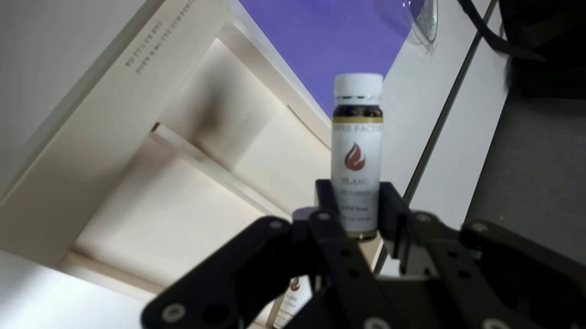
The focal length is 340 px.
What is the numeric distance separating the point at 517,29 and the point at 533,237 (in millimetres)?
391

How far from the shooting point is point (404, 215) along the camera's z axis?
0.133 m

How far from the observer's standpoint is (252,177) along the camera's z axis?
0.272 m

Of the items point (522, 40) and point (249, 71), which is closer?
point (249, 71)

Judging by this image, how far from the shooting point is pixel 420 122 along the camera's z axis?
461 mm

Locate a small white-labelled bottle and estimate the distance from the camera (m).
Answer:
(356, 157), 0.150 m

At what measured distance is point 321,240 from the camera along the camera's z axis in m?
0.106

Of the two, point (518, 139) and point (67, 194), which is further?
point (518, 139)

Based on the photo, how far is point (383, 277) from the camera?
99 mm

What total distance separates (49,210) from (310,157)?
0.669 ft

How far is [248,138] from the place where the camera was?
0.268 metres

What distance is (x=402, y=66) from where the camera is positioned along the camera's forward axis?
16.74 inches

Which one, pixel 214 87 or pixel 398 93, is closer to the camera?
pixel 214 87

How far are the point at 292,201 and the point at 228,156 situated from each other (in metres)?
0.076

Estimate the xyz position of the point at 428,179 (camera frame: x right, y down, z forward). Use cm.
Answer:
(19.2, 1.9, 48.1)

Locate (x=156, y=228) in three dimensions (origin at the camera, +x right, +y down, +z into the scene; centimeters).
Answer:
(-9.1, 4.1, 22.3)

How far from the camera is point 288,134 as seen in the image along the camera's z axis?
0.296 meters

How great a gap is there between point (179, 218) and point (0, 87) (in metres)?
0.120
